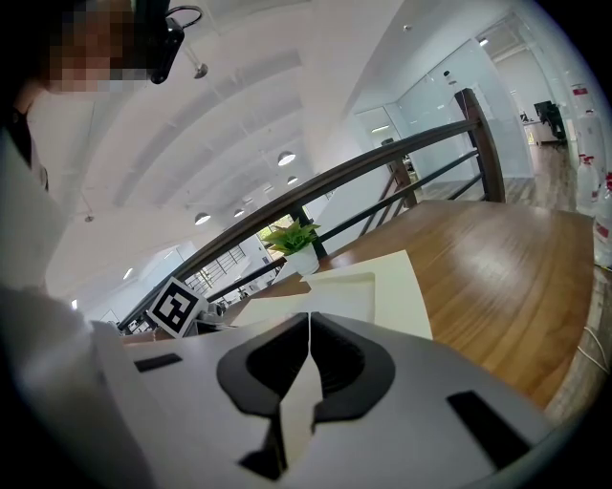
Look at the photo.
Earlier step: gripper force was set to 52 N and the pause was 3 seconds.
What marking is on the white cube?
It has a black and white square marker pattern, like a fiducial tag.

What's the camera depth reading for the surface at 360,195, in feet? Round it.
7 ft

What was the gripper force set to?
52 N

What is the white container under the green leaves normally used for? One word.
Planting

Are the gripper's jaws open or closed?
The black jaws are closed, with their tips touching.

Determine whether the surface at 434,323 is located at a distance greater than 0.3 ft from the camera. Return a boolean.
true

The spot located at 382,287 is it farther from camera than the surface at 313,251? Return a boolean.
false

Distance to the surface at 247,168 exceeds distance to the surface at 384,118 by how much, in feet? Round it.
6 ft

